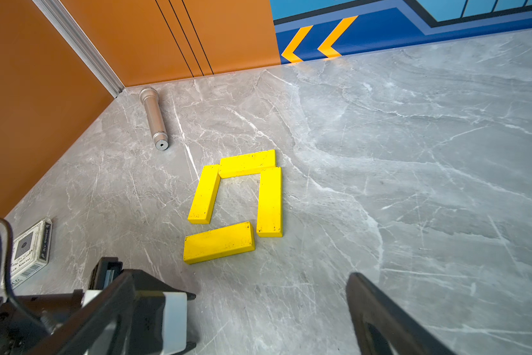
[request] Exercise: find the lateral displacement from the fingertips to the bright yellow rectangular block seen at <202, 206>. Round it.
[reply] left 2 inches
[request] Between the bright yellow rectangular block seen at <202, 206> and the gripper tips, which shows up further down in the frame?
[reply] the gripper tips
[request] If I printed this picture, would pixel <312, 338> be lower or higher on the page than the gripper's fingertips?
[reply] lower
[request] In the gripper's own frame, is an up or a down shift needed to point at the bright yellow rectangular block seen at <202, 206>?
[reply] down
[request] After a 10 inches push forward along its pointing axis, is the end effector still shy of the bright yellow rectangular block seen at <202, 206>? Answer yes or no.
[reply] no
